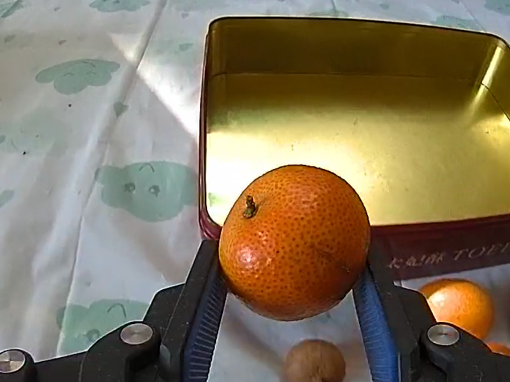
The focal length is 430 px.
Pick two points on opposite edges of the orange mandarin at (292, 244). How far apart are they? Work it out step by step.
True span ≈ 4.1 cm
Edges: (244, 304), (345, 181)
Span in the image = √((345 - 244)² + (304 - 181)²) = 159 px
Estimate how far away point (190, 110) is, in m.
0.291
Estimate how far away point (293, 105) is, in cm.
30.5
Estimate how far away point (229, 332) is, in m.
0.183
